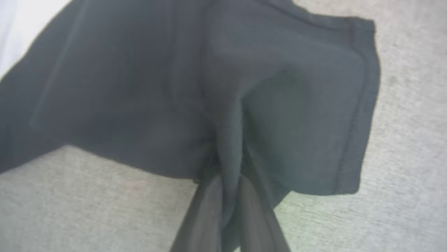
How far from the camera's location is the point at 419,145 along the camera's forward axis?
11.3cm

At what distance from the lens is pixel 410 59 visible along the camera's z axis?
4.33 inches

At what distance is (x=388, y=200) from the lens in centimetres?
11.3

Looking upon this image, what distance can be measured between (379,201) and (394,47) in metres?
0.103

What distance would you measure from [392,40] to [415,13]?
0.029 meters

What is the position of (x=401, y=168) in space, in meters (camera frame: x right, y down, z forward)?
(0.120, 0.030, 0.113)

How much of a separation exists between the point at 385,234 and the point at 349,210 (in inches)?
1.37

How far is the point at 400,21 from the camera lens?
0.359 ft

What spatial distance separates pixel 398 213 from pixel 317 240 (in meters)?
0.061

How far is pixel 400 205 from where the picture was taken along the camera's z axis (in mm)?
114

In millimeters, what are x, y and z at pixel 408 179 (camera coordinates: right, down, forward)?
(127, 38, 114)

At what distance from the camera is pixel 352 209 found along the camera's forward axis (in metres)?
0.111

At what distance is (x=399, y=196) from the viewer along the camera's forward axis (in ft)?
0.373

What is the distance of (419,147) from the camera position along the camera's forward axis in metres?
0.113

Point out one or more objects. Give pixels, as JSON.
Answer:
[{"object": "hemmed cuff", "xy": [363, 105]}]
